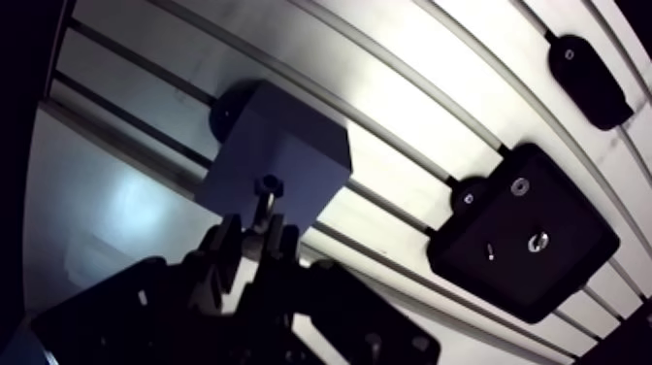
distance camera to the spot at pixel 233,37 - 25 centimeters
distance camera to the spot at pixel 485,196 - 30 centimeters
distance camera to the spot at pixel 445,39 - 24 centimeters
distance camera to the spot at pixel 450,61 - 25 centimeters
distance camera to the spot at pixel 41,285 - 37 centimeters
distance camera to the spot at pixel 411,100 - 27 centimeters
